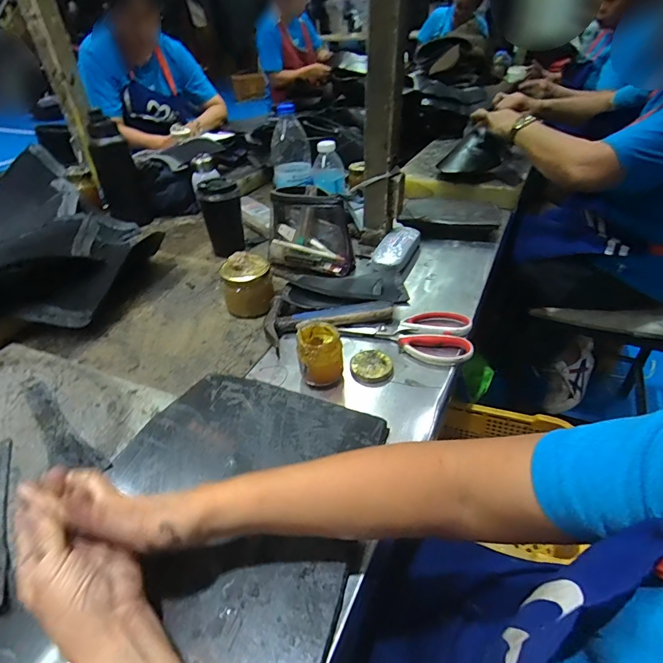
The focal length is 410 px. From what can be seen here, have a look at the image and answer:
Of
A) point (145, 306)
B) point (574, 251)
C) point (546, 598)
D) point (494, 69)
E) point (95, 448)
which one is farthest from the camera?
point (494, 69)

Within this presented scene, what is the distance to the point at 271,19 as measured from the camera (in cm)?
232.2

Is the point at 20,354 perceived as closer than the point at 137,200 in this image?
Yes

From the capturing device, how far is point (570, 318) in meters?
1.024

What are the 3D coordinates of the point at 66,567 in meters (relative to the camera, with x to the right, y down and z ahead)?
(-0.176, 0.157, 0.273)

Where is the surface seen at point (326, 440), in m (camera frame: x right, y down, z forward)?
(-0.005, 0.117, 0.443)

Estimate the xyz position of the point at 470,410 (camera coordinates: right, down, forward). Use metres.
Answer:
(0.367, 0.208, 1.086)

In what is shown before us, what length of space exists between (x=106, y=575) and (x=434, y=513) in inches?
9.38

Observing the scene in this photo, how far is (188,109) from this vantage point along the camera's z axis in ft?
5.573

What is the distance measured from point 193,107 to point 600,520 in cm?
193.3

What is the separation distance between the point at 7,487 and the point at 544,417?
1.031 meters

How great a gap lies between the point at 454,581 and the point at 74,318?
669mm

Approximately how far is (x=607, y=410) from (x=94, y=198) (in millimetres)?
1795

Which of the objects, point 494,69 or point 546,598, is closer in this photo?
point 546,598

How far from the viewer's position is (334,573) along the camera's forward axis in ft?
1.132

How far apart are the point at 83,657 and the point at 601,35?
2267mm

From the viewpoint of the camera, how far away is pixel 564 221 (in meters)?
1.038

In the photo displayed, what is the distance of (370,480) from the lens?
32.2 cm

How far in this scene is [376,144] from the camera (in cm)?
72.5

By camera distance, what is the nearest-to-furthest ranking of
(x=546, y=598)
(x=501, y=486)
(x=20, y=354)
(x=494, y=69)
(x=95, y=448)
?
(x=546, y=598), (x=501, y=486), (x=95, y=448), (x=20, y=354), (x=494, y=69)

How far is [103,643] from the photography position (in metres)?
0.254

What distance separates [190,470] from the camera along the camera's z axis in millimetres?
414

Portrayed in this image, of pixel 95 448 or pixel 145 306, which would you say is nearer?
pixel 95 448
